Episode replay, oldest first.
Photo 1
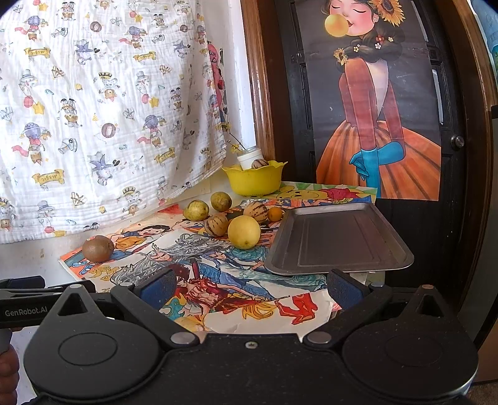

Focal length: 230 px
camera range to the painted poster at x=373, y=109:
816 millimeters.
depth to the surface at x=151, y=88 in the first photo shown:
489 millimeters.
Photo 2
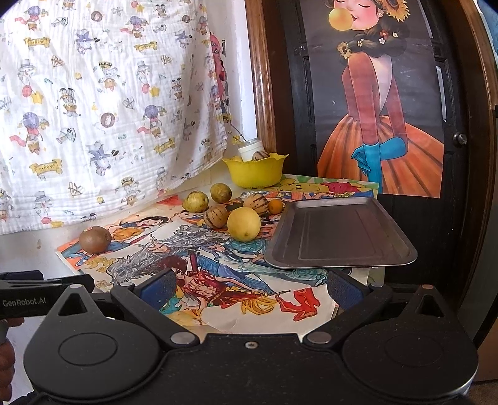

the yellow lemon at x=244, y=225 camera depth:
361 millimeters.
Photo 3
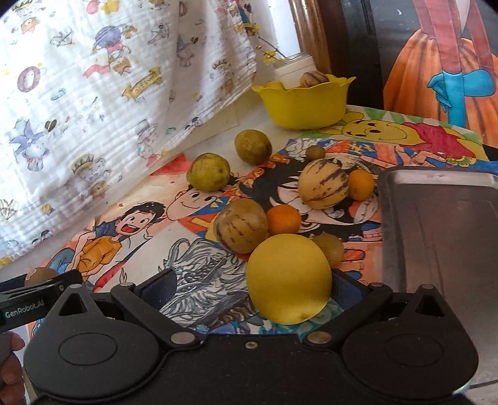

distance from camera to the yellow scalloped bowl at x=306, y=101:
372 millimeters.
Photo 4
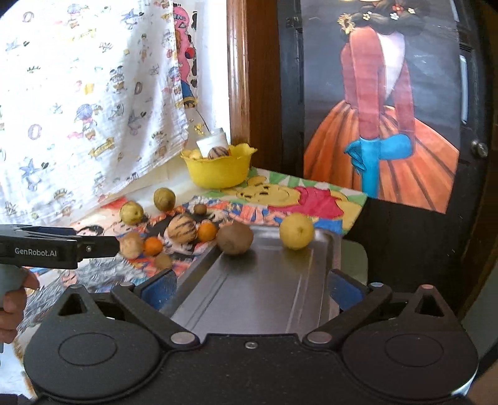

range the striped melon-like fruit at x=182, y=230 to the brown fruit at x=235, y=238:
97 millimeters.
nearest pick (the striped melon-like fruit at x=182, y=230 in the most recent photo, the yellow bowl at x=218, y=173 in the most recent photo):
The striped melon-like fruit.
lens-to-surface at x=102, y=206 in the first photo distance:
425 millimeters.
